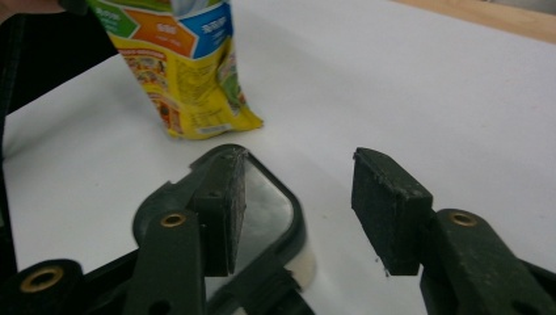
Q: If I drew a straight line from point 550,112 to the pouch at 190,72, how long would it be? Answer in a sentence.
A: In the real scene, point 550,112 and the pouch at 190,72 are separated by 11.2 in, point to point.
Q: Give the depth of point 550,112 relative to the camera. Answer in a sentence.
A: Measured from the camera, point 550,112 is 9.0 in away.
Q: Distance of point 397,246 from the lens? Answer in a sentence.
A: In this image, the depth of point 397,246 is roughly 3.0 in.
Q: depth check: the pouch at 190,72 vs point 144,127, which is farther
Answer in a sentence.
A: Of the pouch at 190,72 and point 144,127, the more distant from the viewpoint is point 144,127.
